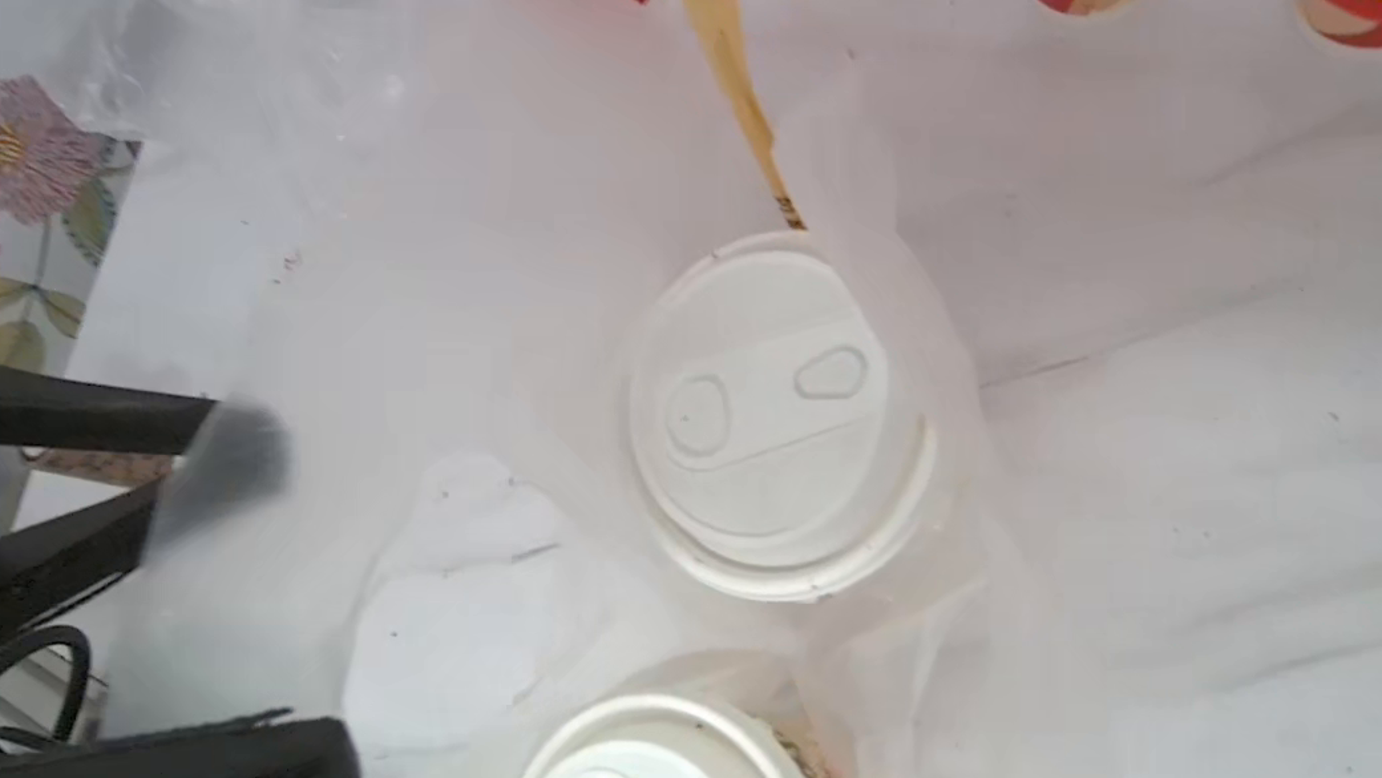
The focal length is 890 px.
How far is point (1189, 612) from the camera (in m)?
0.34
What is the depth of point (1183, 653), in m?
0.34
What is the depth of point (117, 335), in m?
0.59
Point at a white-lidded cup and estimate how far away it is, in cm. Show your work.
Position in the image: (780, 432)
Endpoints: (644, 503), (888, 356)
Size in the image = sqrt((888 - 644)^2 + (503 - 356)^2) = 285 px
True size ≈ 6.9 cm
Distance = focal length * true size / size in the image = 890 * 6.9 / 285 = 21.5 cm
